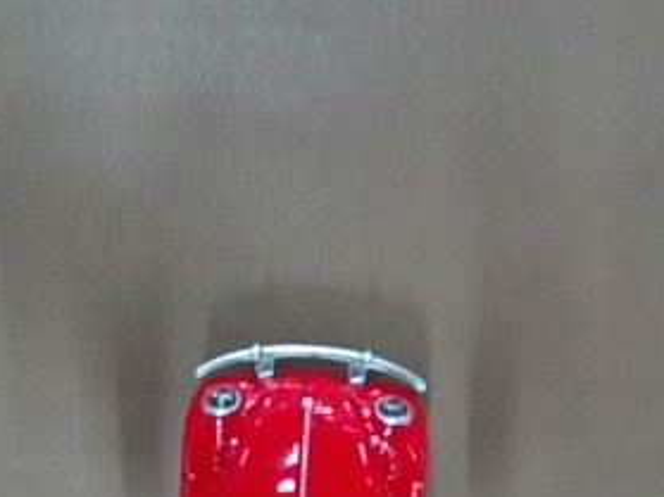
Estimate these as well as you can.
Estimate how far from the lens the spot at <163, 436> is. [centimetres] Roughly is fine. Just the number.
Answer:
18
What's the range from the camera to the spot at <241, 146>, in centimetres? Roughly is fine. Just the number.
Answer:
18
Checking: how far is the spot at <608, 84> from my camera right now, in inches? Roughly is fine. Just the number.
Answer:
7
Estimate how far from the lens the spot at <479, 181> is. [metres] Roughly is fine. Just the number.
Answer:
0.18
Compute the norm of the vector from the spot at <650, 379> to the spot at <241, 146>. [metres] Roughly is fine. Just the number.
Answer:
0.09
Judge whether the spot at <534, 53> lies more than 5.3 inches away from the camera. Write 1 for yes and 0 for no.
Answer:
1
